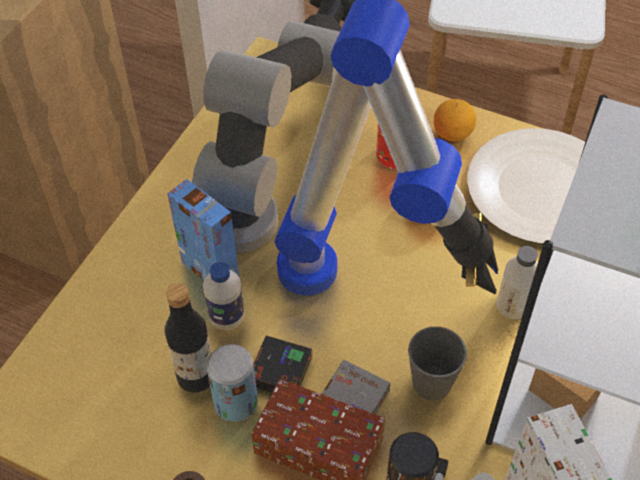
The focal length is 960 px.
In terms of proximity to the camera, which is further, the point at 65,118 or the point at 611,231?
the point at 65,118

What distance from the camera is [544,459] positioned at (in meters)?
1.082

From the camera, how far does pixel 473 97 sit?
9.555 feet

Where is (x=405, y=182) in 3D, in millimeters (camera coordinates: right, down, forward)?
(107, -72, 1203)

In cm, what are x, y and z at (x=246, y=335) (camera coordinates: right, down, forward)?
(-11.7, 15.2, 153.5)

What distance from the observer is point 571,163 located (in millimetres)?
1740

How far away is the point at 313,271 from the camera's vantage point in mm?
1559

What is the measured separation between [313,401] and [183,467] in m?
0.213

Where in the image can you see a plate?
(524, 180)

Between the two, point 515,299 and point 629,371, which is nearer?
point 629,371

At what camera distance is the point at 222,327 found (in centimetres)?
153.5

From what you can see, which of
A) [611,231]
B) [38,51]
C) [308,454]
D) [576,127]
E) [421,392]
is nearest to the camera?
[611,231]

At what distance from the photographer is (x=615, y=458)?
1395mm

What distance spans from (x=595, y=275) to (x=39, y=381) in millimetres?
844

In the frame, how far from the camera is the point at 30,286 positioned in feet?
8.235

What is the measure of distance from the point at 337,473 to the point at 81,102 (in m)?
1.223

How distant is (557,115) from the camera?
2.864 m

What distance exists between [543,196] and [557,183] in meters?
0.042
